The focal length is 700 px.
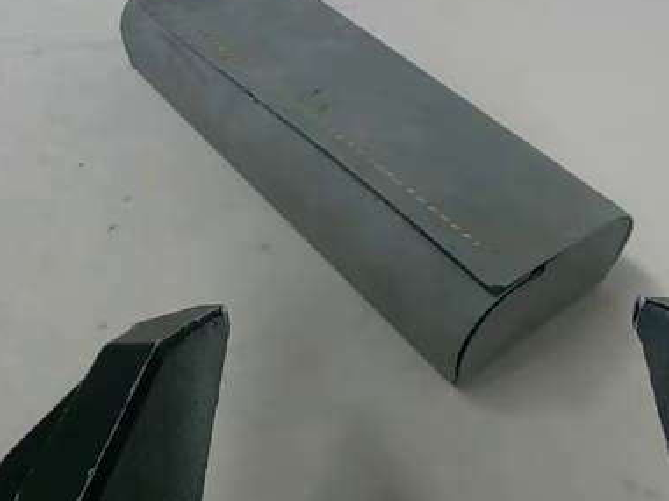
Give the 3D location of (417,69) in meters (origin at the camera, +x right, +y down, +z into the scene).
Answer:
(0.021, -0.046, 0.177)

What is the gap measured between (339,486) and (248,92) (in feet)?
0.299

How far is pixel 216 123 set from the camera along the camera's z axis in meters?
0.178

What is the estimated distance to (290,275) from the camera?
16.5cm

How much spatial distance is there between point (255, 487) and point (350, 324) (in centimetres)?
4.3

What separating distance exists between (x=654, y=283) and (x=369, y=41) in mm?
95

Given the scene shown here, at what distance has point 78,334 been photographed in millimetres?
150

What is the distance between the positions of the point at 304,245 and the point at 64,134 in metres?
0.077

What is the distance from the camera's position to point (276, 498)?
0.126m

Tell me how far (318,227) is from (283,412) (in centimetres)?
4.2

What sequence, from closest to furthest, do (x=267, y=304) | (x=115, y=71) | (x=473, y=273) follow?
1. (x=473, y=273)
2. (x=267, y=304)
3. (x=115, y=71)

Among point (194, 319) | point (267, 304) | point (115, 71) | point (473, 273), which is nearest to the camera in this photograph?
point (194, 319)

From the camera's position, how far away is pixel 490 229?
136 millimetres

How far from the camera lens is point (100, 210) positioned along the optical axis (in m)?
0.176

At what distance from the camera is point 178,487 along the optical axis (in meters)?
0.080

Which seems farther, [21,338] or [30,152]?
[30,152]

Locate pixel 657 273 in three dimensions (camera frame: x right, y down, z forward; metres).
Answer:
(0.080, 0.006, 0.169)

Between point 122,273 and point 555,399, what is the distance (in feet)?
0.331

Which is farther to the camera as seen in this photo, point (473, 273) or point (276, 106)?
point (276, 106)

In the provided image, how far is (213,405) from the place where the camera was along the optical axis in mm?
102

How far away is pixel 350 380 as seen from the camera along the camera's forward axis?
0.478 ft

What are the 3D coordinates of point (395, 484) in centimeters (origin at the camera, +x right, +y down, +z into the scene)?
(1.2, 4.4, 12.9)

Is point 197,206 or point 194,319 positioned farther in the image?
point 197,206
